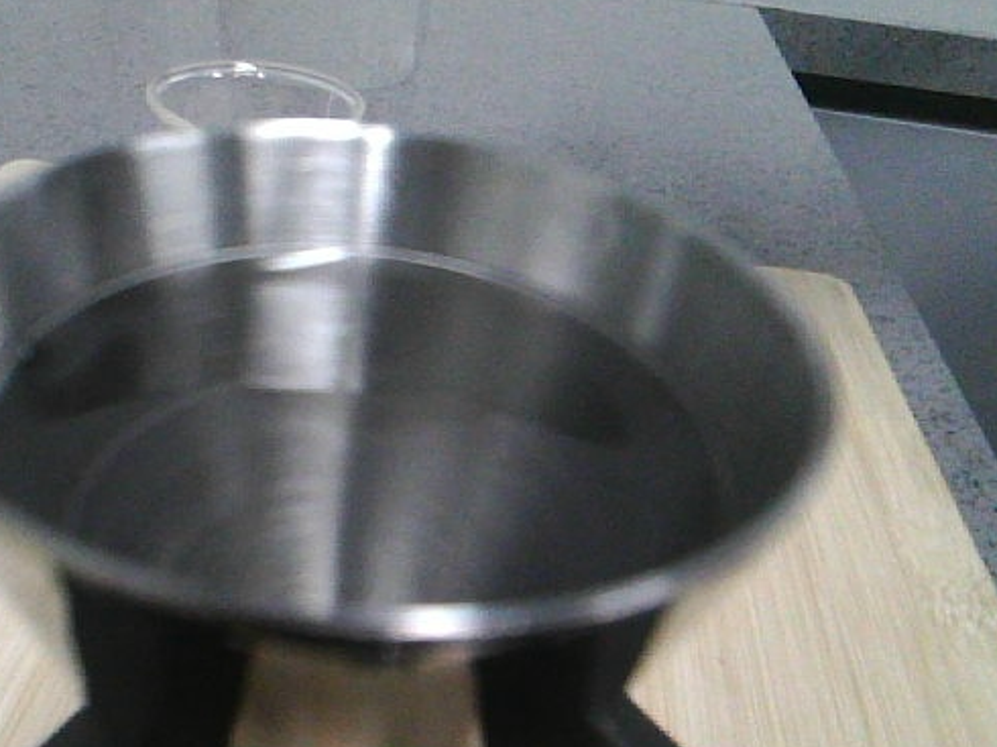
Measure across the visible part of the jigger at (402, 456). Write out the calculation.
True size ≈ 6.9 cm
Edge pixels: (201, 133), (580, 743)
Size in the image = √((580 - 201)² + (743 - 133)²) = 718 px
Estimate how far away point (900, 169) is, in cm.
74.9
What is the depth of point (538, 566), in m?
0.102
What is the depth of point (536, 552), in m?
0.103
